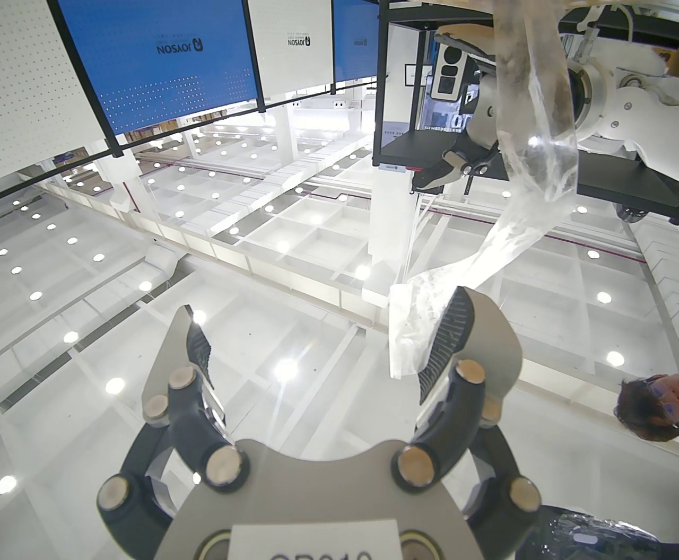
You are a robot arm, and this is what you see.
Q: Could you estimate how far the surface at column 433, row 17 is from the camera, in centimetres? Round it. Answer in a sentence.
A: The range from the camera to the surface at column 433, row 17 is 53 cm.
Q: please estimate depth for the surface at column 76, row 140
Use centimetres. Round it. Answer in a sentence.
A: The distance between the lens and the surface at column 76, row 140 is 146 cm.
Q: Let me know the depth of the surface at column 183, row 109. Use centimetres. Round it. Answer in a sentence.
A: The surface at column 183, row 109 sits 189 cm from the camera.
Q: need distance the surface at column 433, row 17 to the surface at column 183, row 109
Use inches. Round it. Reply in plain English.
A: Straight-line distance, the surface at column 433, row 17 to the surface at column 183, row 109: 81 in.
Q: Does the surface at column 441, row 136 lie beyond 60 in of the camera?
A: No
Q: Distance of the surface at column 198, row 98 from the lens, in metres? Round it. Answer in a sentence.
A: The estimated depth of the surface at column 198, row 98 from the camera is 1.94 m.
